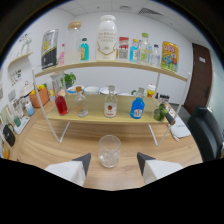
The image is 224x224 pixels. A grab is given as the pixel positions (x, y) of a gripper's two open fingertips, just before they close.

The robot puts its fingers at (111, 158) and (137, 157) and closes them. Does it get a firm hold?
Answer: No

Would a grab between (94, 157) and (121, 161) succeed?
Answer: No

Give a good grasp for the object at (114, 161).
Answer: [[95, 147], [123, 149]]

